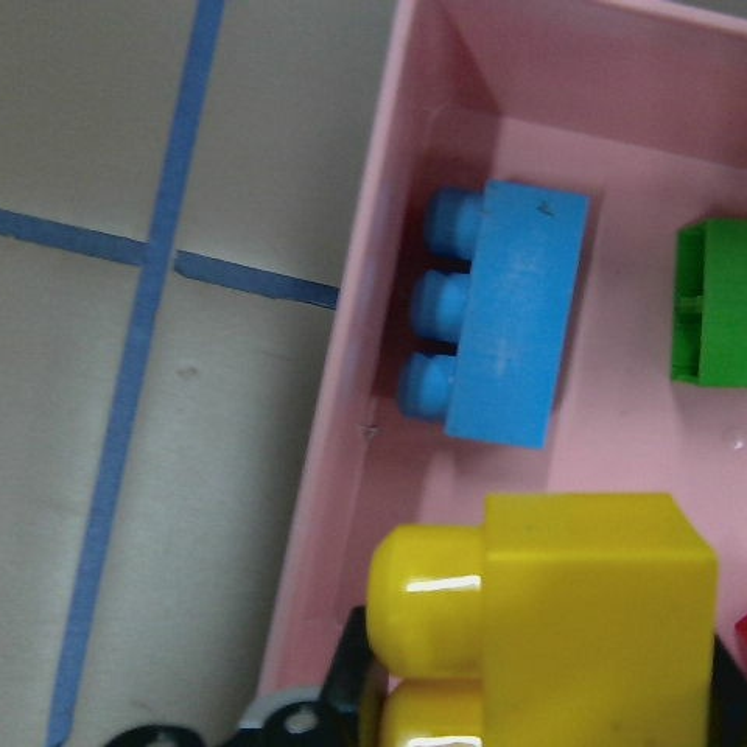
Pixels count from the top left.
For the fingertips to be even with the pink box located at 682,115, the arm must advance 4.0 in.
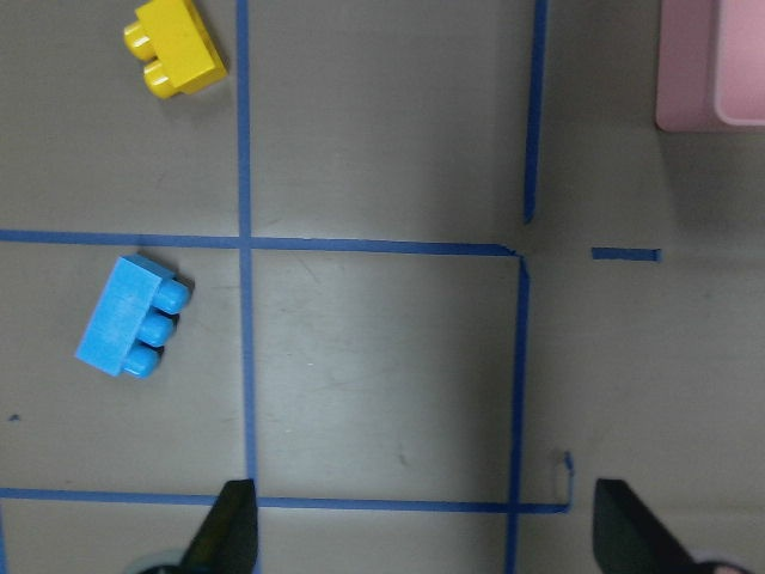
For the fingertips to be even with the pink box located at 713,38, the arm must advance 9.2 in.
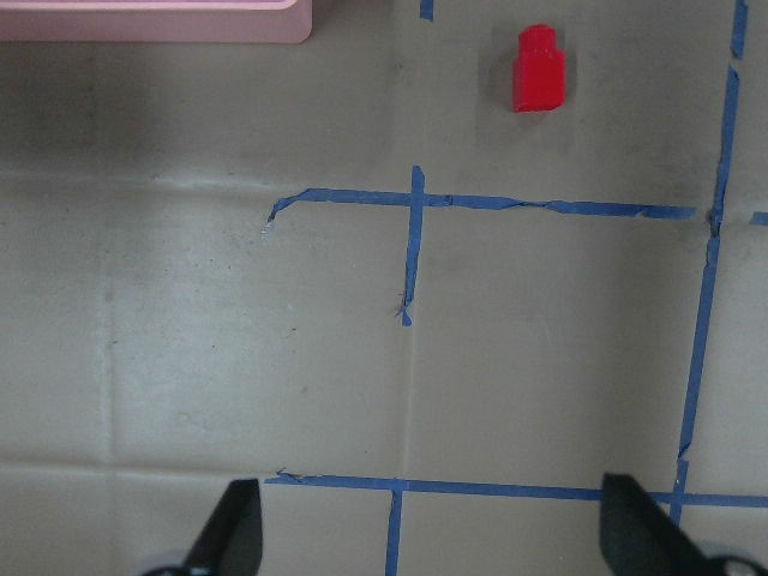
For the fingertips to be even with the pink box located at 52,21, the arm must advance 9.0 in.
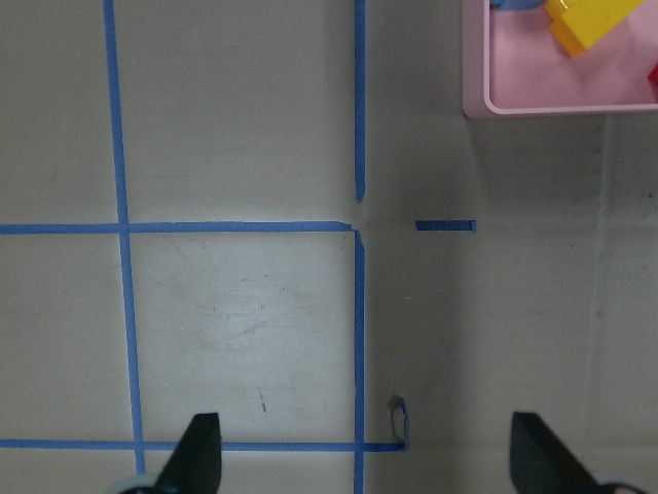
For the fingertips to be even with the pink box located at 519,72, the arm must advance 12.6 in.
